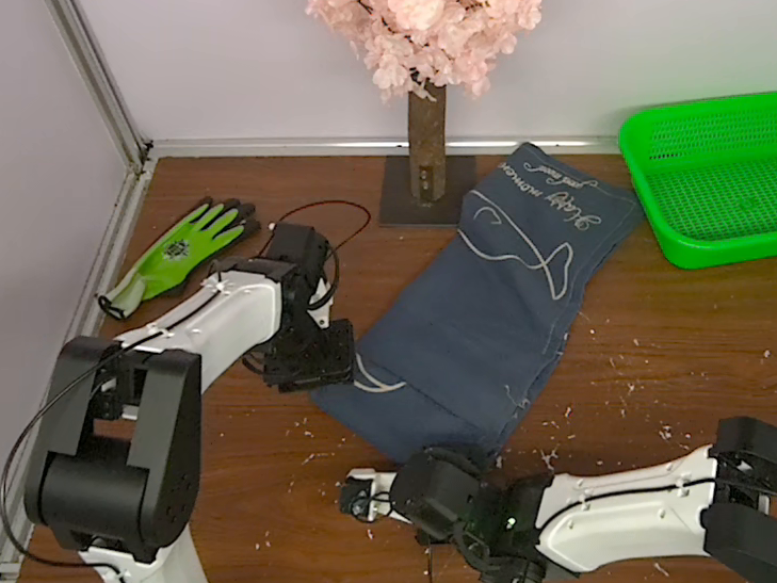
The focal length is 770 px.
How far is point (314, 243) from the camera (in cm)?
82.9
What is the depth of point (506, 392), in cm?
93.5
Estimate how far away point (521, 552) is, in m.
0.624
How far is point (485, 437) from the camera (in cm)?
90.7
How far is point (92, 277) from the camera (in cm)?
114.7
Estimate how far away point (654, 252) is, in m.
1.094
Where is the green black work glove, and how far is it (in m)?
(200, 232), 1.115 m
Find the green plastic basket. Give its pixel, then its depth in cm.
(759, 177), 119.0 cm
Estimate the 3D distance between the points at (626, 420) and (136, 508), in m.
0.608
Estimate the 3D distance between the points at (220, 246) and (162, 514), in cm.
64.0
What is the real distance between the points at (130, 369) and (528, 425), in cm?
52.7
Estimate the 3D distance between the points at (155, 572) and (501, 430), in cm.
46.2
